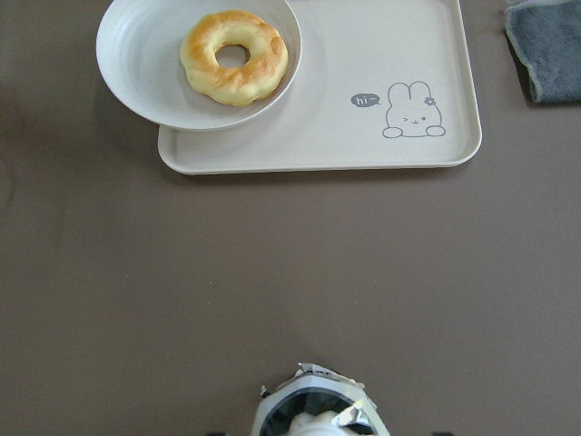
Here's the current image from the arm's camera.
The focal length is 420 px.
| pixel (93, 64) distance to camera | 0.45 meters. |
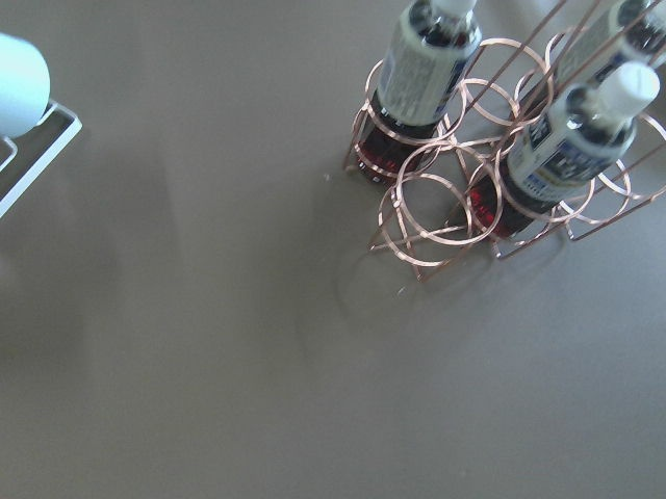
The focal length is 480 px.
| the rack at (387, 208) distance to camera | 0.50 meters. |
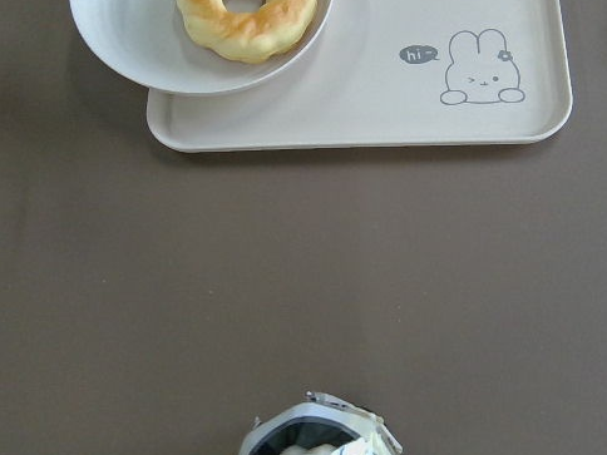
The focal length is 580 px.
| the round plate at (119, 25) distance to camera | 0.45 meters. |
